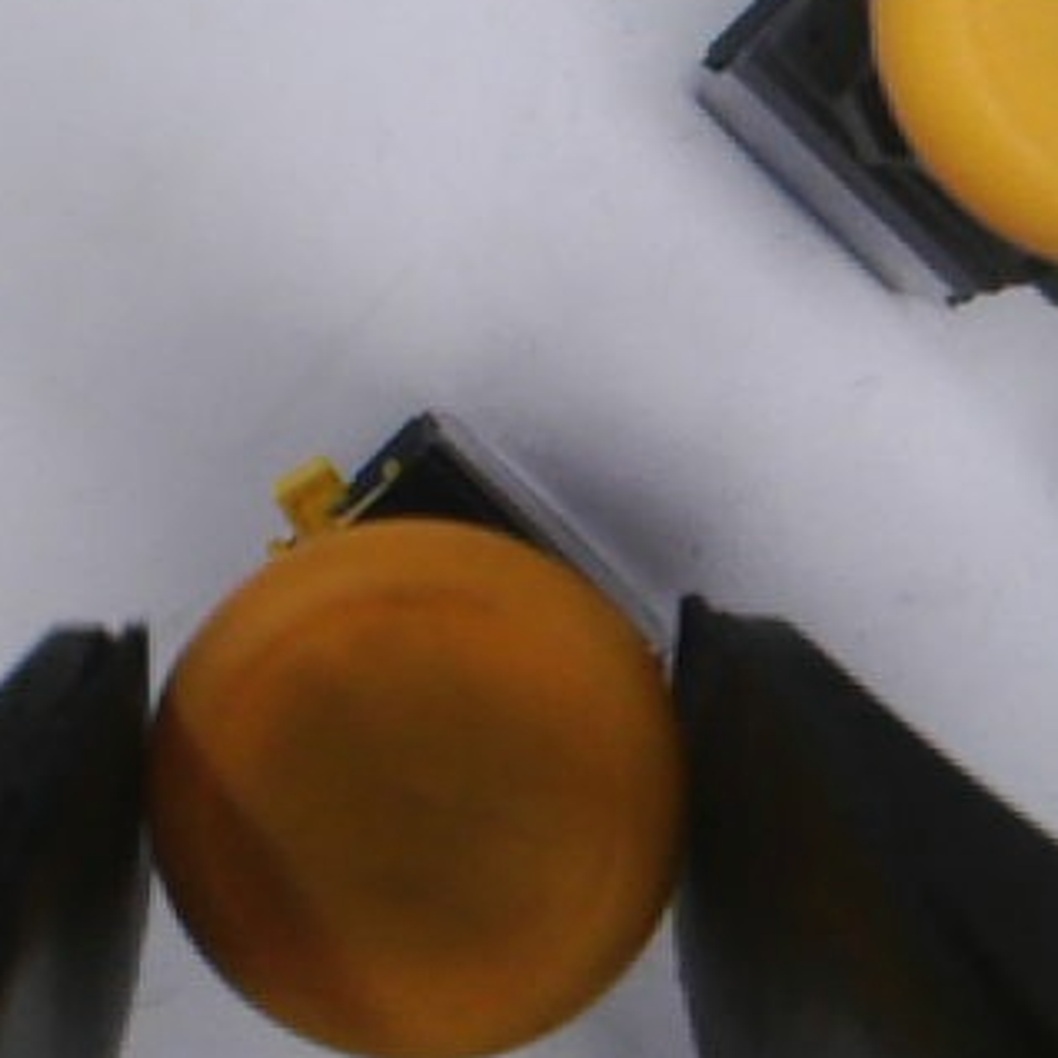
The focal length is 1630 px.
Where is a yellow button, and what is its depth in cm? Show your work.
Location: (410, 783)
Edges: (181, 654), (658, 925)
Apparent span = √((658 - 181)² + (925 - 654)²) = 549 px
True span ≈ 3.9 cm
Distance from the camera = focal length · true span / apparent span = 1630 · 3.9 / 549 = 11.6 cm
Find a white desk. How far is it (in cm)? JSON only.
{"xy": [4, 231], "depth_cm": 18.8}
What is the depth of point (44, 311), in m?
0.188
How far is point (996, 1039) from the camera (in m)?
0.069
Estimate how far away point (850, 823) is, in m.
0.089
